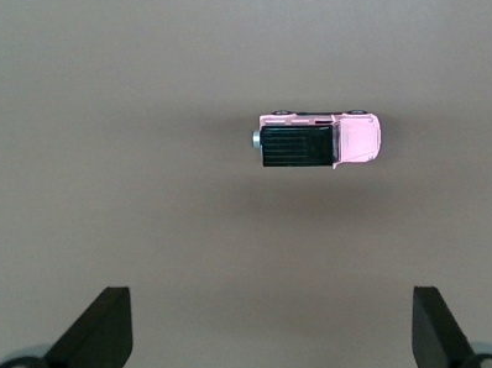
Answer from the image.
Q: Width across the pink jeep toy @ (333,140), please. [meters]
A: Roughly 0.052 meters
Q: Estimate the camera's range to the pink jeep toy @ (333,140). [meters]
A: Roughly 0.472 meters
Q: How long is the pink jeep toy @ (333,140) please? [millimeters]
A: Roughly 128 millimeters
